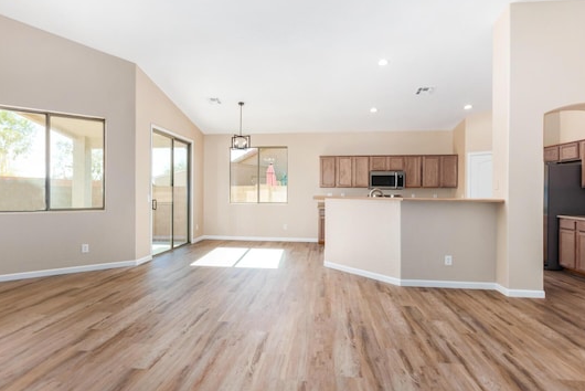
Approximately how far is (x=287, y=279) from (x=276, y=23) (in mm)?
3358

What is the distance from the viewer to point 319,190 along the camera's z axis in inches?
309

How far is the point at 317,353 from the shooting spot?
7.86 feet

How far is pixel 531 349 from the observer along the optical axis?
2.56 m

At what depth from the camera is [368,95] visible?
6.04m

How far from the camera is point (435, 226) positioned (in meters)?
4.17

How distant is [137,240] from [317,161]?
446 centimetres

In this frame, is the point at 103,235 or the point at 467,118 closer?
the point at 103,235

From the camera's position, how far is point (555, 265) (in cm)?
512

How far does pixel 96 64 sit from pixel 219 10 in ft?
7.56

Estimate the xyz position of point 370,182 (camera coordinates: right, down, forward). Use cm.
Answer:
(180, -30, 751)

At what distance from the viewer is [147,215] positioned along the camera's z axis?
540 centimetres

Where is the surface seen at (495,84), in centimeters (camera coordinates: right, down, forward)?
(257, -142, 414)

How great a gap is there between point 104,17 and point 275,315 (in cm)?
410

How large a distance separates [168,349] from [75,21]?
4185mm

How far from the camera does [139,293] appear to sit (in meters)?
3.73

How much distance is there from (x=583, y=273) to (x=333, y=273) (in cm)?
347

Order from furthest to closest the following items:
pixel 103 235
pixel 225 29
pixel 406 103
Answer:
pixel 406 103 > pixel 103 235 > pixel 225 29

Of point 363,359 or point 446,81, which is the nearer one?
point 363,359

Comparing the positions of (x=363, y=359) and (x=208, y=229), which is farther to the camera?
(x=208, y=229)

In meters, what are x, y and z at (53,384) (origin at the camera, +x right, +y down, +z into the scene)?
(-1.48, 1.17, 1.94)

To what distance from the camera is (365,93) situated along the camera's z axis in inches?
234

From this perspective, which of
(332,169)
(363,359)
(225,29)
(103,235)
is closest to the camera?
(363,359)
